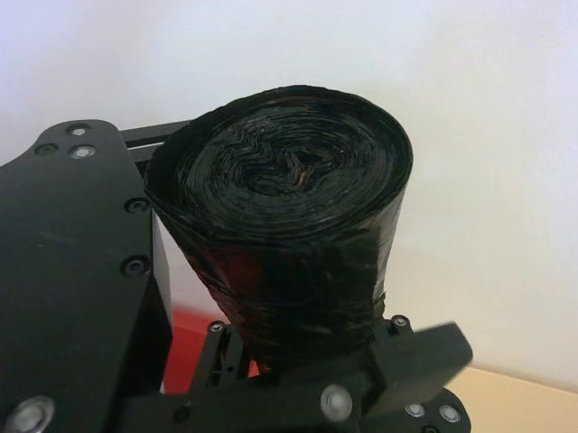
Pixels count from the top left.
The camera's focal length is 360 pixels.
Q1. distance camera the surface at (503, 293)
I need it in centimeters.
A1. 23.6

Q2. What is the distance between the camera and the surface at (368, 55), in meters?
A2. 0.192

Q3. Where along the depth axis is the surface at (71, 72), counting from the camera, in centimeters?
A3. 23.5

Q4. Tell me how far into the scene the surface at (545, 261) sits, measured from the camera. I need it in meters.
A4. 0.217

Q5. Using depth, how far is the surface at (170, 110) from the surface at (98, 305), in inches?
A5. 6.8

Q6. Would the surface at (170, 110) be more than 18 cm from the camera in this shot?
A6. Yes

